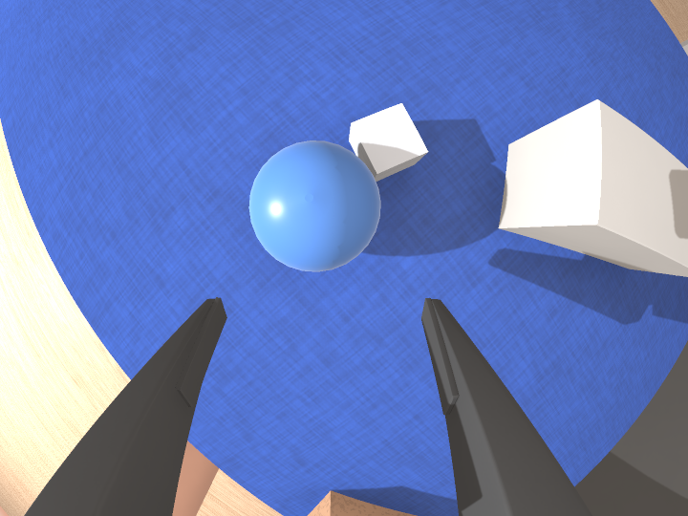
The distance between the camera and the block located at (599, 191) comes out to 10.0cm.
The distance between the camera and the cube located at (387, 141) comes out to 15.7cm.
The distance between the camera and the surface at (212, 141) comes out to 18.5cm.
